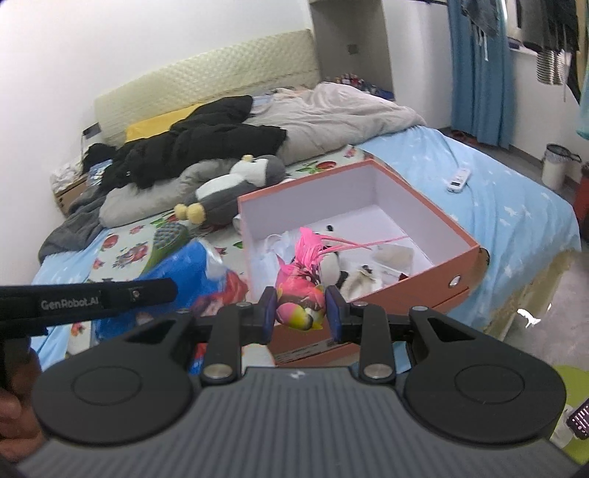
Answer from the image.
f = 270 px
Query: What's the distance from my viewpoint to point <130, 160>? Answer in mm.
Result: 834 millimeters
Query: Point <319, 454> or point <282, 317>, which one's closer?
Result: point <319, 454>
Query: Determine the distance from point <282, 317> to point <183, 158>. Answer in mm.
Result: 874 millimeters
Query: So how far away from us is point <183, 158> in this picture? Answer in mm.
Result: 862 millimeters
